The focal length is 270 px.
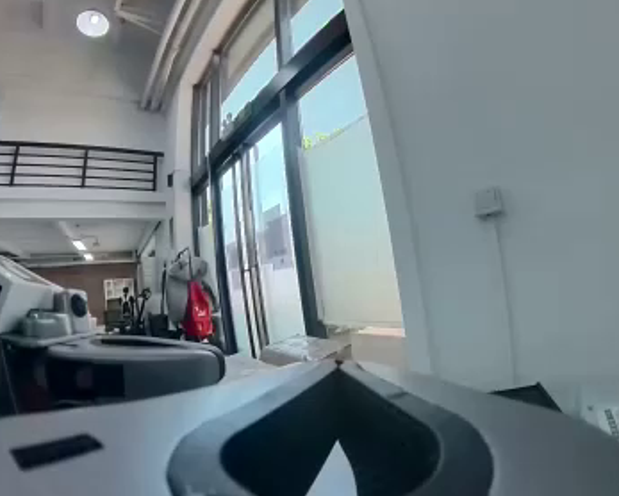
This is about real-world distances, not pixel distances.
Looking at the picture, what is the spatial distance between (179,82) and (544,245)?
5380 millimetres

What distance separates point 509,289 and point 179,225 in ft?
13.34

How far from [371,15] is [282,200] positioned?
4.745 feet

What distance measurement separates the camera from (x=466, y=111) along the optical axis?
28.91 inches

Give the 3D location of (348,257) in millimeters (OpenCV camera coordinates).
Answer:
(242, 62, 1644)

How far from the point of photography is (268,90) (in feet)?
7.00

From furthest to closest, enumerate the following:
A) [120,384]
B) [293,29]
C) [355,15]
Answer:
[293,29], [355,15], [120,384]

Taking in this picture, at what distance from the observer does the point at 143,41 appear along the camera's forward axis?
13.370ft

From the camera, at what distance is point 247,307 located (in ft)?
8.42

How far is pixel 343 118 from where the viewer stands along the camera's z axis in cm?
163.6

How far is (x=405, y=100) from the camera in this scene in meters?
0.91

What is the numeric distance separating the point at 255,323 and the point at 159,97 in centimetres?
470.7

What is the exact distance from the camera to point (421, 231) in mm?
894

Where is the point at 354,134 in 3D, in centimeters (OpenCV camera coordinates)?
(26.6, -70.2, 155.5)

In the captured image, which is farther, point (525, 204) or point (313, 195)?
point (313, 195)

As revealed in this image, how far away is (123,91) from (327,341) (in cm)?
569.0

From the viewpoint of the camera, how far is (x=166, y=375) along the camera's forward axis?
0.459 feet

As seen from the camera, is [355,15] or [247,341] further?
[247,341]

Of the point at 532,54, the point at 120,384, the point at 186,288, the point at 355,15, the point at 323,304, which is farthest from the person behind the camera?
the point at 186,288

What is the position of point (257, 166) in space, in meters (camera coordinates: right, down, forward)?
(-0.501, -0.766, 2.486)

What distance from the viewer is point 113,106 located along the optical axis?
410.7 cm

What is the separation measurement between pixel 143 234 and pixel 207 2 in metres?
4.37

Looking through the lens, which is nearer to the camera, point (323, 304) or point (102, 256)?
point (323, 304)
